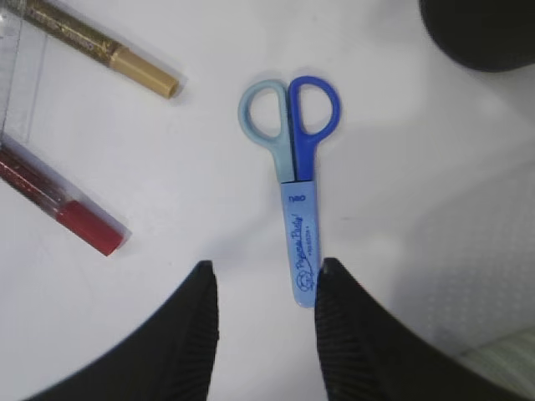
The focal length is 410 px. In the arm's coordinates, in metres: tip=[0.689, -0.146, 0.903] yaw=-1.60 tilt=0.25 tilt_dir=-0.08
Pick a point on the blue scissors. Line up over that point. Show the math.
Blue scissors: at (294, 187)
Going straight down, the gripper lands at: (259, 198)
Error right in the picture: about 0.018 m
Error up in the picture: about 0.008 m
Picture right, in the arm's axes = (cos(yaw), sin(yaw)) = (cos(-1.60), sin(-1.60)) = (-0.029, -1.000)
Picture up, in the arm's axes = (-sin(yaw), cos(yaw)) = (1.000, -0.029)
Move = error right * picture right + error up * picture up = 0.018 * (-0.029, -1.000) + 0.008 * (1.000, -0.029) = (0.007, -0.018) m
Target = tip + move = (0.689, -0.146) + (0.007, -0.018) = (0.696, -0.164) m
Distance to move = sqrt(0.007^2 + (-0.018)^2) = 0.019 m
Lined up already (within 0.02 m)? 0.019 < 0.02, so yes
